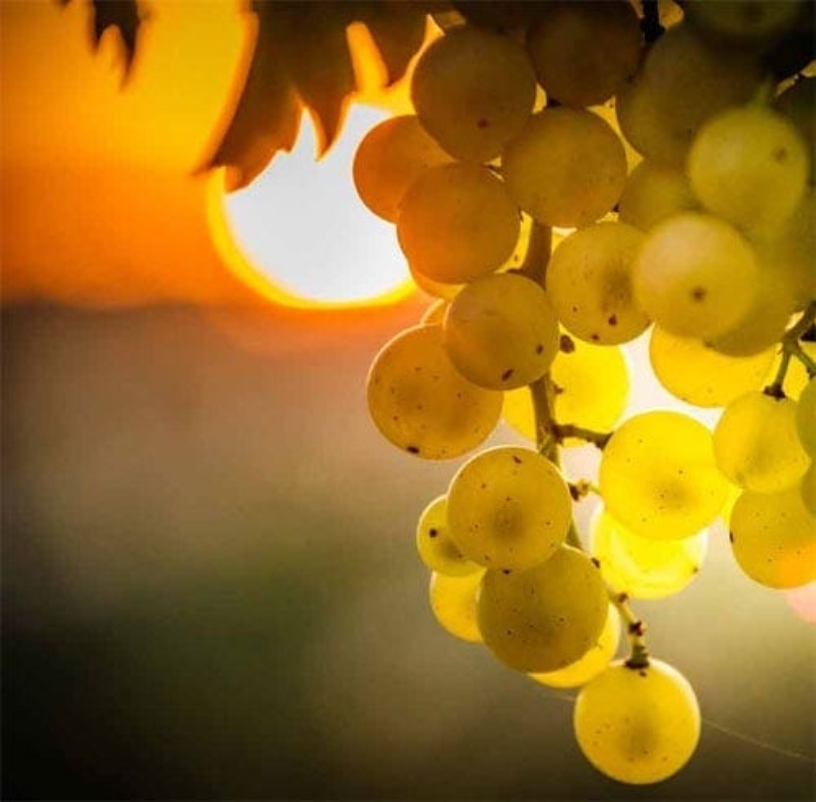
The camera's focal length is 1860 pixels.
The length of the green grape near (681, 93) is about 1.6 centimeters.
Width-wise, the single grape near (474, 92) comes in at 1.5 centimeters.
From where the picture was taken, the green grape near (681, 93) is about 21.7 centimeters away.
